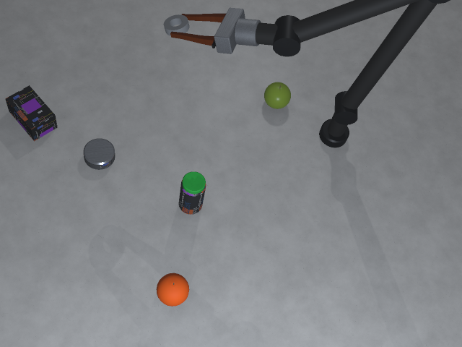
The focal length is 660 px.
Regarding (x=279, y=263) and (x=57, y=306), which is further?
(x=279, y=263)

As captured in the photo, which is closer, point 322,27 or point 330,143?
point 322,27

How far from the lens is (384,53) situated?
1.602 m

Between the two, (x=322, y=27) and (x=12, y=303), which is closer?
(x=322, y=27)

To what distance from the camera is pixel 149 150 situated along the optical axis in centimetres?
186.1

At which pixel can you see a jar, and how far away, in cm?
(192, 192), 166.9 cm

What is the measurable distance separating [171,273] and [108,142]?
0.427 meters

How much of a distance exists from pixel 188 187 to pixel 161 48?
0.582 meters

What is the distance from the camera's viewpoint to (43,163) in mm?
1799

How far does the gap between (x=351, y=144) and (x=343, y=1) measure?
57.9cm

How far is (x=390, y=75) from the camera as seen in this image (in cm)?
210.9

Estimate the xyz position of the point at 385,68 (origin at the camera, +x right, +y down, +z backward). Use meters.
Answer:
(0.387, -0.263, -1.644)

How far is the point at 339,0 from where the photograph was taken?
7.369 feet

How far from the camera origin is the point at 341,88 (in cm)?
205.8

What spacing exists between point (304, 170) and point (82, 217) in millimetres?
636

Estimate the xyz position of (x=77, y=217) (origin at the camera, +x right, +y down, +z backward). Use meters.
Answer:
(-0.405, 0.115, -1.734)

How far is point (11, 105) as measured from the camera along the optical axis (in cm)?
180.3

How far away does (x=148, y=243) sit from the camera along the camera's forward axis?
1723 mm
